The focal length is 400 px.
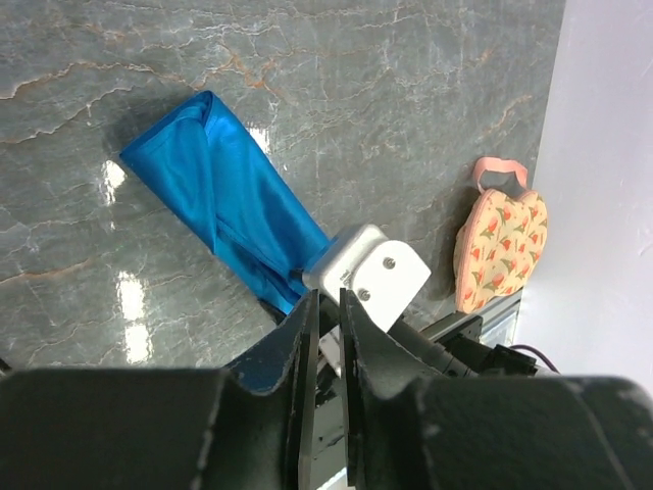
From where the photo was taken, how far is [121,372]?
3.4 cm

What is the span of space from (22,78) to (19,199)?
0.061 meters

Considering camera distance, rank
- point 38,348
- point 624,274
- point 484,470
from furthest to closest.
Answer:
point 624,274
point 38,348
point 484,470

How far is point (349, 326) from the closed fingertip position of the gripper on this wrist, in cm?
4.2

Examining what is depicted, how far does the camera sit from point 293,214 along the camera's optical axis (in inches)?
12.48

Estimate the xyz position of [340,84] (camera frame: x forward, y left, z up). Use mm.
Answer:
(350, -7, 142)

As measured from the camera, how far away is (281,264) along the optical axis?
323 mm

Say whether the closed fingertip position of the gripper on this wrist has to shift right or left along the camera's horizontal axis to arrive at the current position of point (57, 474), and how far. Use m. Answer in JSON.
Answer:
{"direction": "left", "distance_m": 0.018}

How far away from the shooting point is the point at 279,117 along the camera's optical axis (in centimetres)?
31.3

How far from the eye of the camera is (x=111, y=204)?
0.791ft

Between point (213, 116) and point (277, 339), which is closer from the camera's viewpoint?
point (277, 339)

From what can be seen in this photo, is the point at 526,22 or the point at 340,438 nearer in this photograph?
the point at 340,438

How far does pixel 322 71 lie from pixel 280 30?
2.03 inches

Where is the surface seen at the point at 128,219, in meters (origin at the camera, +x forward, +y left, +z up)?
(0.250, 0.129, 0.017)

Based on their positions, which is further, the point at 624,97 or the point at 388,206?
the point at 624,97

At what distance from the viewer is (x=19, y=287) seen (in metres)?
0.217

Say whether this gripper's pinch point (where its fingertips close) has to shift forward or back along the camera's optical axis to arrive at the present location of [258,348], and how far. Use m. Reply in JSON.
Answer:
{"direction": "back", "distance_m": 0.059}

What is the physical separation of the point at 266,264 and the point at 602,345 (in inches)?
29.14

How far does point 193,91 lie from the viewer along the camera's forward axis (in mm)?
260

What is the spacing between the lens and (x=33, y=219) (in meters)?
0.215

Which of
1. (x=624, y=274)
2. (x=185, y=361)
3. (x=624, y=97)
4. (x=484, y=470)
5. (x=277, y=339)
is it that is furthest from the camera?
(x=624, y=274)

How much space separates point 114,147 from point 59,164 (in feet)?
0.100

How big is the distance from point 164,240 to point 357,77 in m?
0.223

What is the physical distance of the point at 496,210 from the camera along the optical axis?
21.63 inches

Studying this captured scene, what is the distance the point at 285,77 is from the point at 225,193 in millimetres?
107

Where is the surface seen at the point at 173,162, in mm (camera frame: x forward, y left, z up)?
(237, 94, 50)

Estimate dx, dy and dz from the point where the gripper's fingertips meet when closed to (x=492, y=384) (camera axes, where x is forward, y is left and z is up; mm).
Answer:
(-116, -15, 7)
